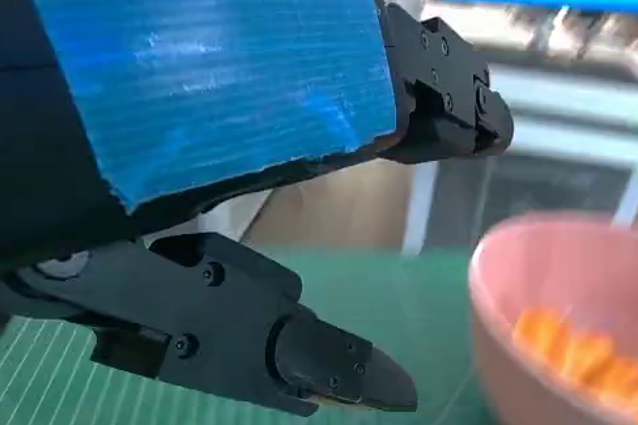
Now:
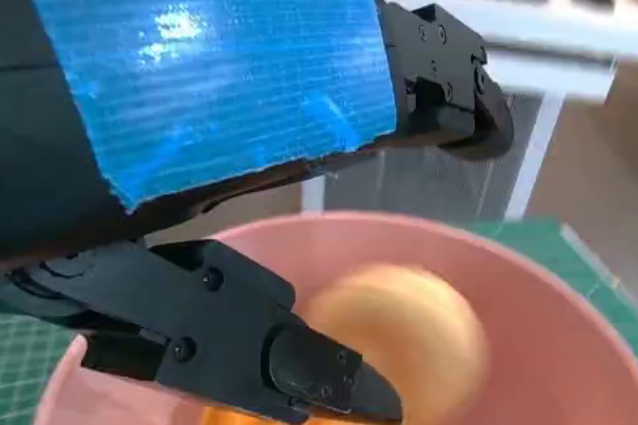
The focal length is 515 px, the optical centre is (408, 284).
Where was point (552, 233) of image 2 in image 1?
out of view
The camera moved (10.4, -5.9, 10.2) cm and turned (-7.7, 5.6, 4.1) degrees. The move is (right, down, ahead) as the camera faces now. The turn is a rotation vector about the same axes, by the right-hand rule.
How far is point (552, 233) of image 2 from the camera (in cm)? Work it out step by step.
Match in image 1: out of view, so can't triangulate
Depth by eye ~ 44.7 cm
